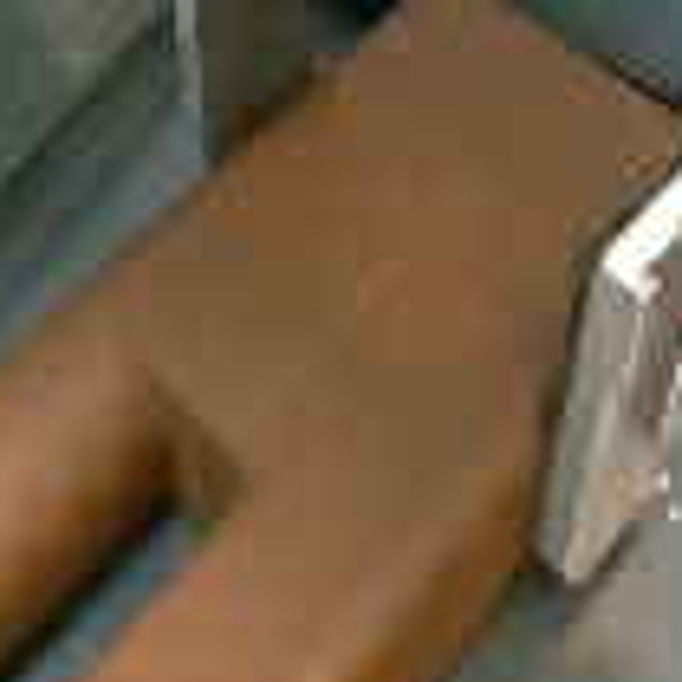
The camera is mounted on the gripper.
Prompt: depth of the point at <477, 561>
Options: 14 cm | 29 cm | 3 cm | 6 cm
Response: 14 cm

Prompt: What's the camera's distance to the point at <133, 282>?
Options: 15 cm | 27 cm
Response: 15 cm

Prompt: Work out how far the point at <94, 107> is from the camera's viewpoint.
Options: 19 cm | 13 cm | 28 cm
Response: 19 cm

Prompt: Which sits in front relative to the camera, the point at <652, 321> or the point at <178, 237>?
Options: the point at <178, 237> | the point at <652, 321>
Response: the point at <652, 321>

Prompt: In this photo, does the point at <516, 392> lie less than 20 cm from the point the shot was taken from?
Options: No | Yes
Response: Yes

